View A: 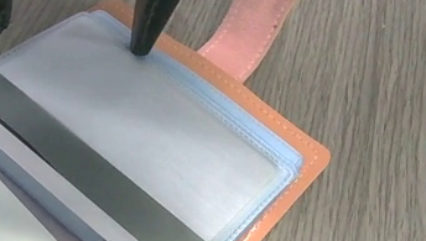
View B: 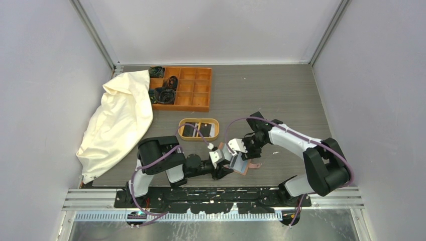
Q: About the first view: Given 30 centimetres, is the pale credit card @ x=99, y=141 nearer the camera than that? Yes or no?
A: Yes
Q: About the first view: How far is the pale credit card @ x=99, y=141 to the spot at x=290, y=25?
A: Roughly 10.5 centimetres
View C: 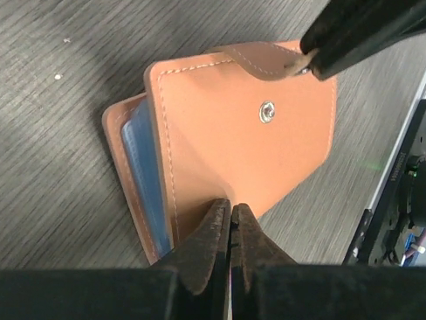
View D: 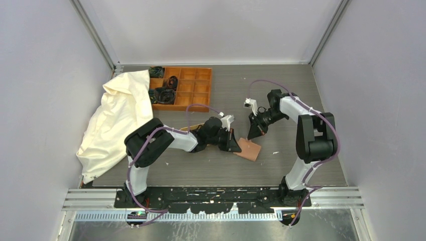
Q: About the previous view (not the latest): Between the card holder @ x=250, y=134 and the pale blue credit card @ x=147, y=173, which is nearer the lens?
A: The pale blue credit card
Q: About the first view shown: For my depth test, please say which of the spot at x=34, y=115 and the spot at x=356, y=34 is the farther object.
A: The spot at x=356, y=34
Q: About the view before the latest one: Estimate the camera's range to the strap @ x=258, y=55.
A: Roughly 13.0 centimetres
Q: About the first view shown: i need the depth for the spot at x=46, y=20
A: Roughly 20.2 centimetres
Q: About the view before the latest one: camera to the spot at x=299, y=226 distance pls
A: Roughly 22.8 centimetres
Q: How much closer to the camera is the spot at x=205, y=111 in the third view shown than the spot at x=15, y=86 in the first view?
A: 3.0 centimetres
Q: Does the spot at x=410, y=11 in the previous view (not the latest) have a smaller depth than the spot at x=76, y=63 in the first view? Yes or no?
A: Yes
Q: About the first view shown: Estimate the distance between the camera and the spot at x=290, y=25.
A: Roughly 22.7 centimetres
